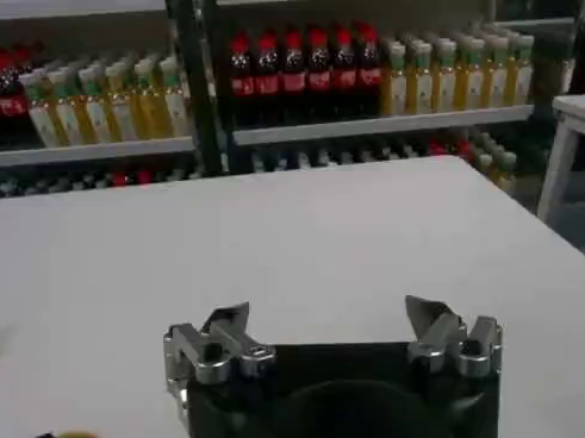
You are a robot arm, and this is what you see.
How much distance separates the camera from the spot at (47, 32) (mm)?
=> roughly 1285 mm
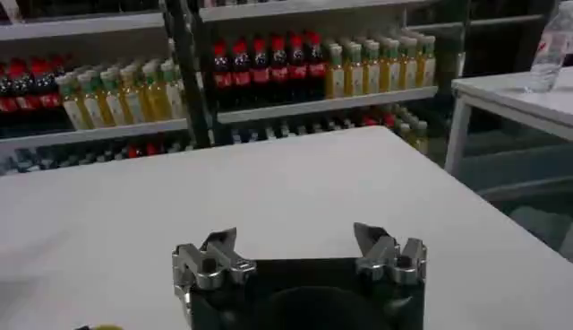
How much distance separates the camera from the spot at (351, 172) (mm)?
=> roughly 523 mm
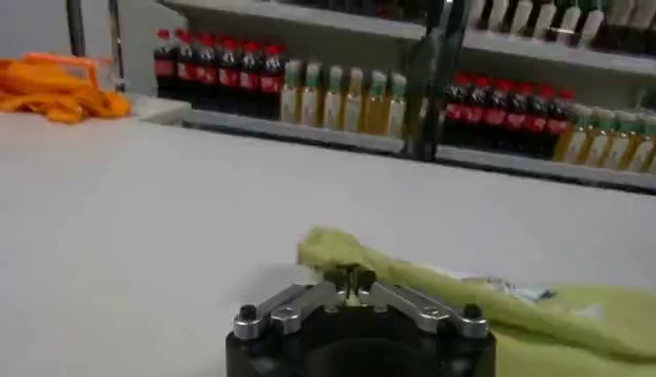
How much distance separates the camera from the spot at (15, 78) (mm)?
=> roughly 617 mm
